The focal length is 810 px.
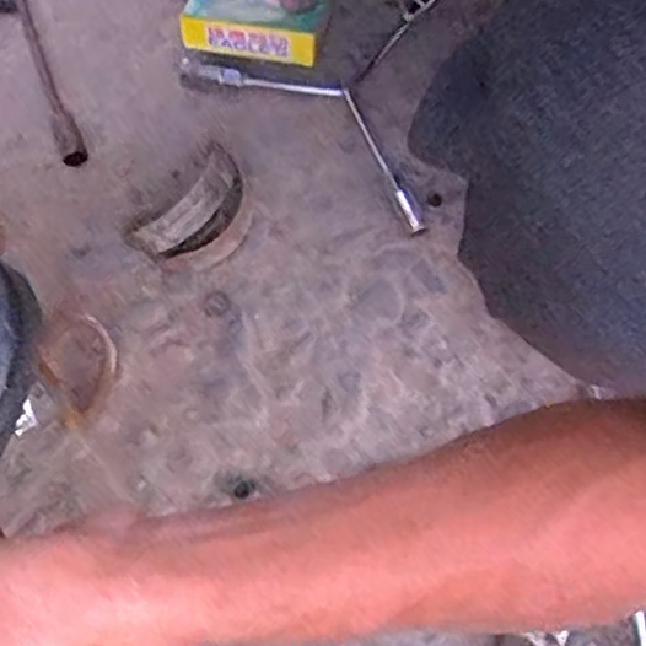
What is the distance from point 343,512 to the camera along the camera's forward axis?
0.993 feet

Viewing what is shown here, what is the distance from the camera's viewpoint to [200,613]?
27.0 cm

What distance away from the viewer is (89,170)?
2.136 feet

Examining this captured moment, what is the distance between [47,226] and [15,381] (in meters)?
0.340

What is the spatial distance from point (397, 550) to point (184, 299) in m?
0.362

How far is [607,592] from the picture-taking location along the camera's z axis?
0.986 ft

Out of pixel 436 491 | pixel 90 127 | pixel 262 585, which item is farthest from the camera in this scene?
pixel 90 127

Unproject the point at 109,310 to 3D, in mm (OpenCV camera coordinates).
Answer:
(-158, -9, 603)

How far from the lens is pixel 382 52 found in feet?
2.243

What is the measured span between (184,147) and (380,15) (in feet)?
0.683

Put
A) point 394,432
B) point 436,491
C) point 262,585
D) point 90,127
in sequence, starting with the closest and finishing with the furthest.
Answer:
point 262,585
point 436,491
point 394,432
point 90,127

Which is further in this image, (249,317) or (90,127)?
(90,127)

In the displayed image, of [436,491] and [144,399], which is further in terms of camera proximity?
[144,399]

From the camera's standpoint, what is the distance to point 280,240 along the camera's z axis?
0.626 metres

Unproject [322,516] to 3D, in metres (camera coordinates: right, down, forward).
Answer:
(0.000, 0.073, 0.302)

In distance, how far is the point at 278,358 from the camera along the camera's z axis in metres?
0.594

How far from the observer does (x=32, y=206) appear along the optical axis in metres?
0.635

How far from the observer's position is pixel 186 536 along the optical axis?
28.9cm

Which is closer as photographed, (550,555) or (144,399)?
(550,555)

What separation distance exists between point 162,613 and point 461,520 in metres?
0.112

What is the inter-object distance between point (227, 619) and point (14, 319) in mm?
146

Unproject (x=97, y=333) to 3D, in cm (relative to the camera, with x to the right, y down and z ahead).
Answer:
(-16.5, 0.8, 59.3)

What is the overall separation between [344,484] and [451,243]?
34.7 cm
